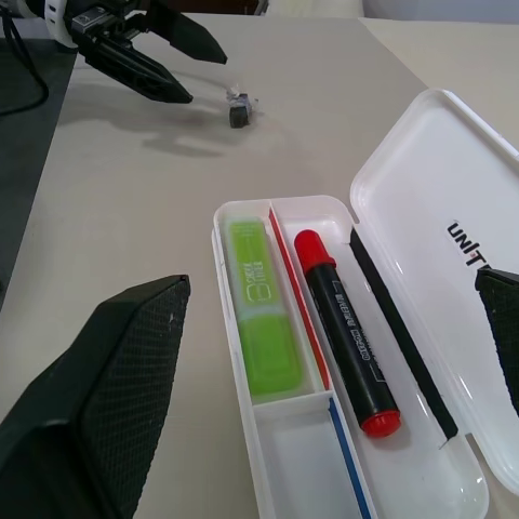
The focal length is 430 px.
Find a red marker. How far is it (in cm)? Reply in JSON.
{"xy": [344, 329], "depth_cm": 22.1}
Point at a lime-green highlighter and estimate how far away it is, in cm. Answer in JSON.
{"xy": [263, 303], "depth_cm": 22.2}
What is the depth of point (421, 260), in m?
0.246
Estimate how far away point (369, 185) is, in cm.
28.4
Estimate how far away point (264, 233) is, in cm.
26.1
